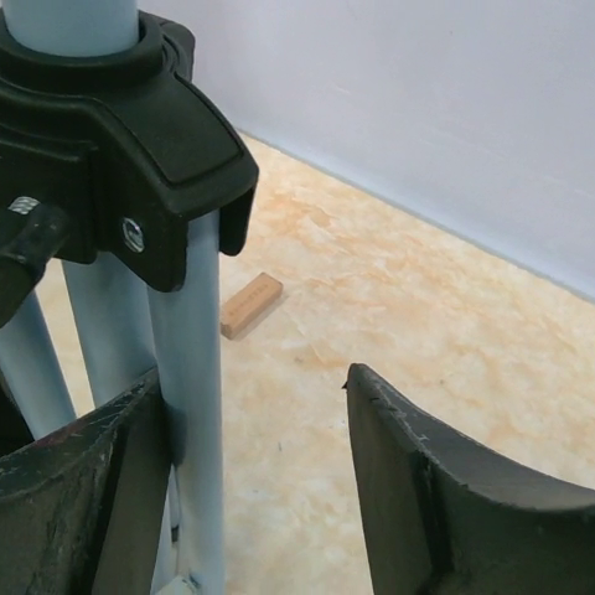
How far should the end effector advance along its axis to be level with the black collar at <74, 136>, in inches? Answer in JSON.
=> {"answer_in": 1.2}
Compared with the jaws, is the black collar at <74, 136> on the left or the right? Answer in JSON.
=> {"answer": "left"}
